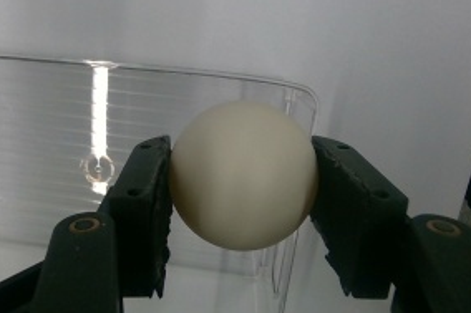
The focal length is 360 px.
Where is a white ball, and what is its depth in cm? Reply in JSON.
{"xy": [244, 173], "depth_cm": 7.8}
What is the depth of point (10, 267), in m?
0.303
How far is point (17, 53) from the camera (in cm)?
25.1
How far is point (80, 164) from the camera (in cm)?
27.0
